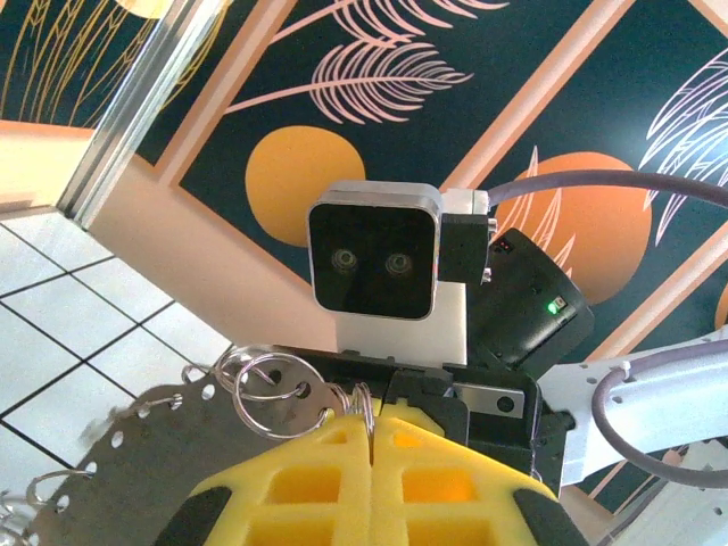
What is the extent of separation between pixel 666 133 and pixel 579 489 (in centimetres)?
58.1

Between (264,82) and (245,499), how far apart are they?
2.139ft

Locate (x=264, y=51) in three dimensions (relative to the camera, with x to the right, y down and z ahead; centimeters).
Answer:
(-13.4, -30.9, 61.7)

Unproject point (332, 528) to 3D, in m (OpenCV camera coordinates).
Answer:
(-0.004, 0.032, 0.057)

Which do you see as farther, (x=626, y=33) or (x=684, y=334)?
(x=684, y=334)

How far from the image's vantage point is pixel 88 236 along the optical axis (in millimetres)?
608

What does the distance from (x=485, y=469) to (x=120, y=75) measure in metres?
0.68

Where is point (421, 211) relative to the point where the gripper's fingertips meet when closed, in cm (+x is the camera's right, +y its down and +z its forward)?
(1.7, -5.4, 4.4)

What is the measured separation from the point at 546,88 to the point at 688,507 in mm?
506

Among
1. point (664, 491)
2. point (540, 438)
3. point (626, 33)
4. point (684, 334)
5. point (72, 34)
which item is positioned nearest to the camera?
point (540, 438)

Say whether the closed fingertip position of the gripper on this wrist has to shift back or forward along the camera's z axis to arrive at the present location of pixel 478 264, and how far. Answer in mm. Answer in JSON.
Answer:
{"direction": "forward", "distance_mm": 55}

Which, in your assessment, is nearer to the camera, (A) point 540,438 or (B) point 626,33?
(A) point 540,438

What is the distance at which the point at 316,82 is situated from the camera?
0.62 m

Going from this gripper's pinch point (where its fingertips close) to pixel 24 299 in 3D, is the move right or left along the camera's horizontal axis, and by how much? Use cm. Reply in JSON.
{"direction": "left", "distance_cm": 34.1}

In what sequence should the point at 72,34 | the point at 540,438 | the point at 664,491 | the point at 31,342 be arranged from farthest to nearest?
the point at 72,34 → the point at 31,342 → the point at 664,491 → the point at 540,438

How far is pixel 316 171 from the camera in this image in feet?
2.15

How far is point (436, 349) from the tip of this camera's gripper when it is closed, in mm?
86

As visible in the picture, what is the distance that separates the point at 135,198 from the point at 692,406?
710 mm

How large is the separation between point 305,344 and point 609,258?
0.48 meters

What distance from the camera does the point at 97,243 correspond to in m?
0.61

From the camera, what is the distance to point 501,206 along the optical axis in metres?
0.65

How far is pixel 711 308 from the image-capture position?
67.3cm

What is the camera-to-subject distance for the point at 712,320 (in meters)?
0.68

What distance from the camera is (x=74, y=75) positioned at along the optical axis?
20.22 inches

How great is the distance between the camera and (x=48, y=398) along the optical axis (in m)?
0.38

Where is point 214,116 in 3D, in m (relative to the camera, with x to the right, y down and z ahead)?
(-0.212, -0.228, 0.643)

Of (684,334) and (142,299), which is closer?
(142,299)
